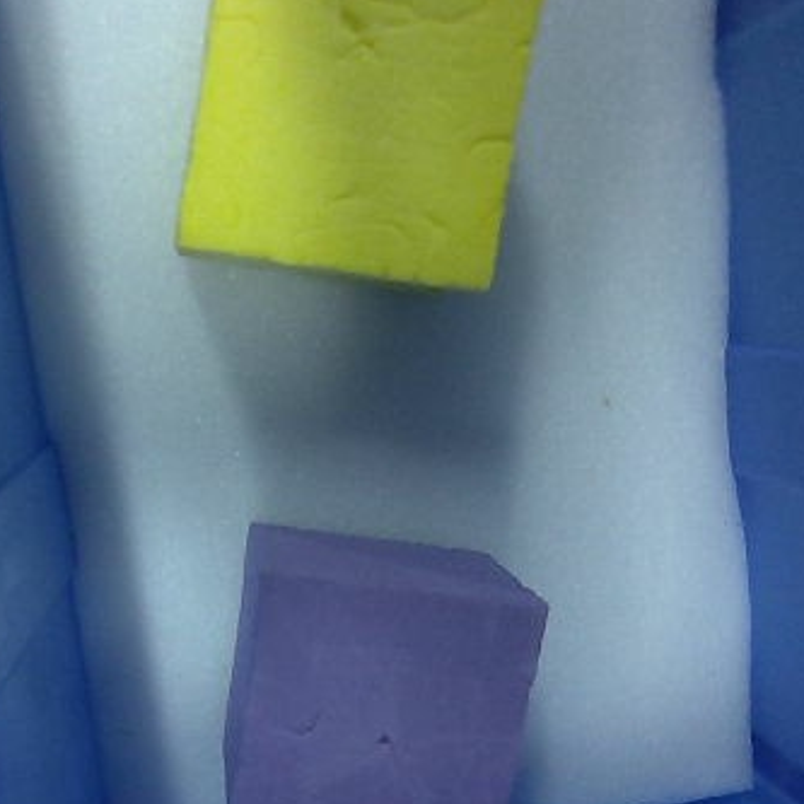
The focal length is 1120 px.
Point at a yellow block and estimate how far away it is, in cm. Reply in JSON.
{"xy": [360, 105], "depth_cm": 21.2}
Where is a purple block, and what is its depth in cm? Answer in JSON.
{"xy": [382, 698], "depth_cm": 22.6}
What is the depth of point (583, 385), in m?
0.280
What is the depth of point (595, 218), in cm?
27.3
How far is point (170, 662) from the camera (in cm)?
28.6
